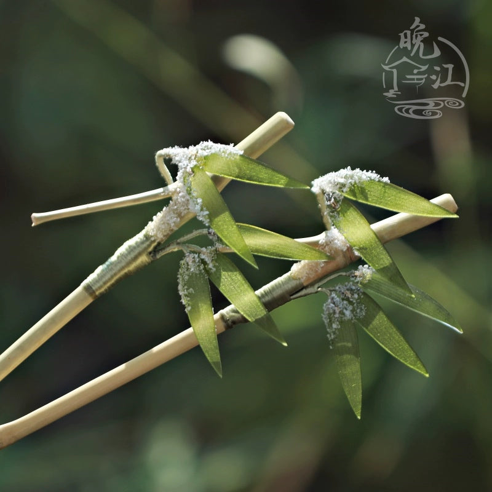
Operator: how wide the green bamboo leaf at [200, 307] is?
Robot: ~0.7 cm
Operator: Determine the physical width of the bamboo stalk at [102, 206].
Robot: ~0.3 cm
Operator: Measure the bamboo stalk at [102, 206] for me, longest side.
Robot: ~4.3 cm
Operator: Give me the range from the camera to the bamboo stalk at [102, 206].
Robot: ~24.4 cm
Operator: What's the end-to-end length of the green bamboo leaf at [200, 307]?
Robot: ~3.7 cm
